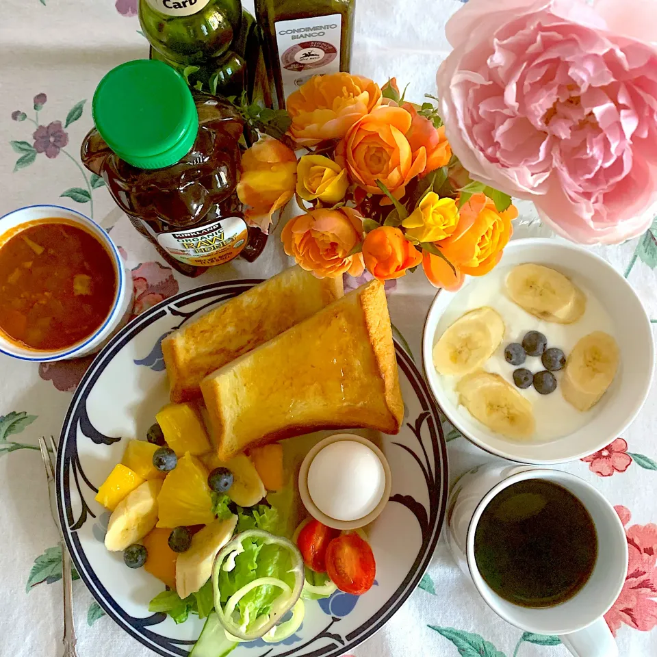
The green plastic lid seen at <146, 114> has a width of 4.7 centimetres.
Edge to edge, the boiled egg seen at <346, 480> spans 4.4 centimetres.
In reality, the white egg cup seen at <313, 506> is 5.2 centimetres wide.
